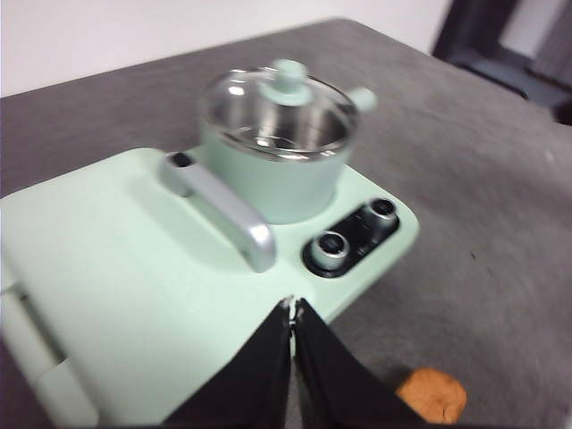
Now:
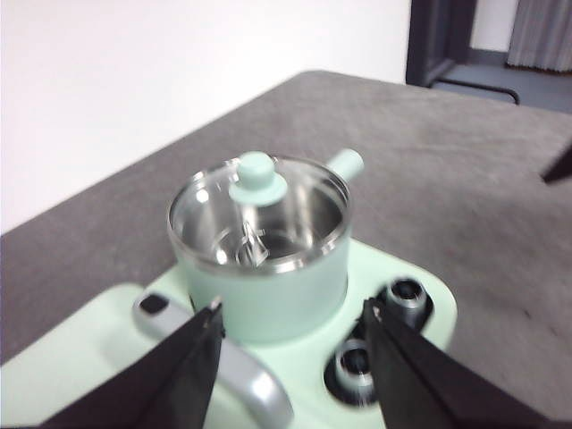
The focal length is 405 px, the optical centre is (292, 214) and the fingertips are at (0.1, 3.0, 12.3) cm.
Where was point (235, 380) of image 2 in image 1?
[238, 221]
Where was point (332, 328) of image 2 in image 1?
[315, 223]
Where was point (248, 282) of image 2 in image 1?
[261, 160]
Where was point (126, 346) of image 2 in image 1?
[147, 191]
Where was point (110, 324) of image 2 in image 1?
[135, 172]
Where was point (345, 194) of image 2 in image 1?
[353, 120]
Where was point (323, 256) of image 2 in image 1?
[322, 157]
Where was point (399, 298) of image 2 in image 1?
[375, 212]
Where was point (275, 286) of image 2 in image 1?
[281, 169]
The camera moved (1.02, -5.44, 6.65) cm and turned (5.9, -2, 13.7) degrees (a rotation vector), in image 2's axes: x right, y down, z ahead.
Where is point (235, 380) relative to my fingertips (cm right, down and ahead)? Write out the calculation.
In image 1: (238, 221)
Lens distortion: small
Corrected for the turn = (238, 221) rotated by (-5.9, 2, -13.7) degrees = (260, 273)
Shift in y = 273 - 380 = -107 px
Pixels from centre = 273 - 214 = 59 px
Depth = (focal length * move down - pixels from centre * move ahead) / shift = (405 * (-5.44) - 59 * 6.65) / (-107) = (-2203.2 - 392.35) / (-107) = -2595.55 / (-107) = 24.3 cm
Right of the camera = (x - centre x) * depth / focal length = (235 - 292) * 24.3 / 405 = -3.4 cm
Down from the camera = (y - centre y) * depth / focal length = (380 - 214) * 24.3 / 405 = 10.0 cm
Offset = (right, down, depth) - fingertips = (-3.4, 10.0, 24.3) - (0.1, 3.0, 12.3) = (-3.5, 7.0, 12.0) cm
Would the fingertips close on that exact spot? no
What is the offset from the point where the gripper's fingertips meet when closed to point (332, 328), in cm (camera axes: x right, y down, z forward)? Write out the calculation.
In image 1: (315, 223)
Lens distortion: small
Corrected for the turn = (315, 223) rotated by (-5.9, 2, -13.7) degrees = (336, 257)
Shift in y = 257 - 328 = -71 px
Pixels from centre = 257 - 214 = 43 px
Depth = (focal length * move down - pixels from centre * move ahead) / shift = (405 * (-5.44) - 43 * 6.65) / (-71) = (-2203.2 - 285.95) / (-71) = -2489.15 / (-71) = 35.1 cm
Right of the camera = (x - centre x) * depth / focal length = (332 - 292) * 35.1 / 405 = 3.5 cm
Down from the camera = (y - centre y) * depth / focal length = (328 - 214) * 35.1 / 405 = 9.9 cm
Offset = (right, down, depth) - fingertips = (3.5, 9.9, 35.1) - (0.1, 3.0, 12.3) = (3.4, 6.9, 22.8) cm
Would the fingertips close on that exact spot? no
